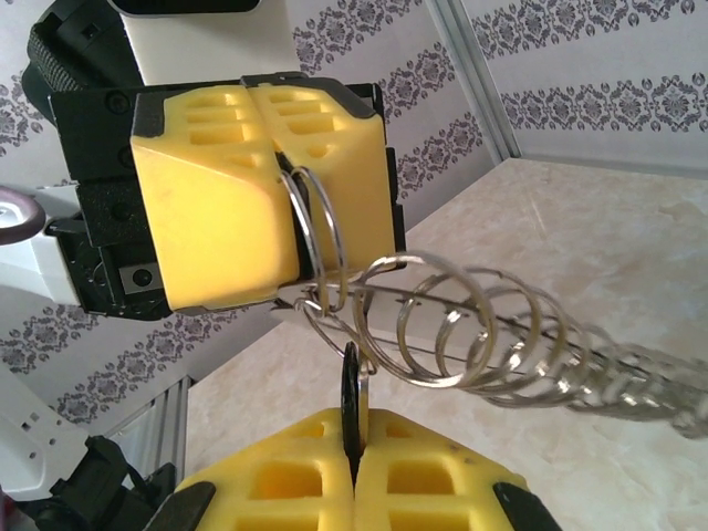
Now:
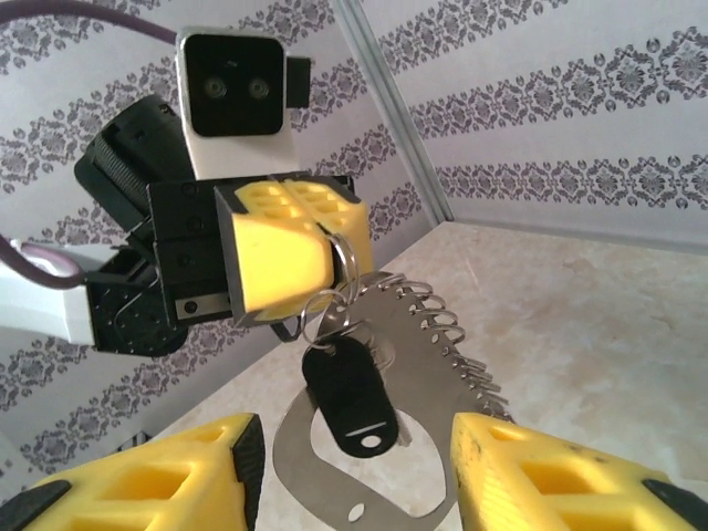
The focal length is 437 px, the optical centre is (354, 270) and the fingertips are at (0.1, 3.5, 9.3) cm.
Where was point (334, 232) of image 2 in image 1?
[299, 168]
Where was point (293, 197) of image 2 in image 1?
[258, 109]
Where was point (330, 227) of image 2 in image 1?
[299, 160]
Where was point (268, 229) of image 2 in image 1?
[183, 165]
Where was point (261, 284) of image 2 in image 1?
[183, 270]
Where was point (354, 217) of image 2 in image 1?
[354, 141]
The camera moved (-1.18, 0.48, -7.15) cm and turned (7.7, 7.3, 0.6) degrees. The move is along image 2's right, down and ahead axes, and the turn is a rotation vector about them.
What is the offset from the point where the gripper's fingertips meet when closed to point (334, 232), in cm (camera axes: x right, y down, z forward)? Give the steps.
In image 1: (299, 168)
Lens distortion: small
Without the rotation = (299, 168) rotated by (-7.7, -7.3, -0.6) degrees = (242, 228)
Shift in x = 242 − 334 = -92 px
Pixels from centre = 242 − 354 = -112 px
Depth = (focal length × move right − pixels from centre × move ahead) ÷ shift = (437 × (-1.18) − (-112) × (-7.15)) ÷ (-92) = (-515.66 − 800.8) ÷ (-92) = -1316.46 ÷ (-92) = 14.3 cm
Right of the camera = (x − centre x) × depth ÷ focal length = (334 − 354) × 14.3 ÷ 437 = -0.7 cm
Down from the camera = (y − centre y) × depth ÷ focal length = (232 − 270) × 14.3 ÷ 437 = -1.2 cm
From the fingertips = (right, down, depth) − fingertips = (-0.7, -1.2, 14.3) − (0.1, 3.5, 9.3) = (-0.8, -4.7, 5.0) cm
Would the fingertips close on that exact spot? no
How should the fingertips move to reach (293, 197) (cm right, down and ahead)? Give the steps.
In image 1: (258, 109)
Lens distortion: small
Without the rotation = (258, 109) rotated by (-7.7, -7.3, -0.6) degrees = (201, 170)
Shift in x = 201 − 293 = -92 px
Pixels from centre = 201 − 354 = -153 px
Depth = (focal length × move right − pixels from centre × move ahead) ÷ shift = (437 × (-1.18) − (-153) × (-7.15)) ÷ (-92) = (-515.66 − 1093.95) ÷ (-92) = -1609.61 ÷ (-92) = 17.5 cm
Right of the camera = (x − centre x) × depth ÷ focal length = (293 − 354) × 17.5 ÷ 437 = -2.4 cm
Down from the camera = (y − centre y) × depth ÷ focal length = (197 − 270) × 17.5 ÷ 437 = -2.9 cm
From the fingertips = (right, down, depth) − fingertips = (-2.4, -2.9, 17.5) − (0.1, 3.5, 9.3) = (-2.5, -6.4, 8.2) cm
Would the fingertips close on that exact spot? no
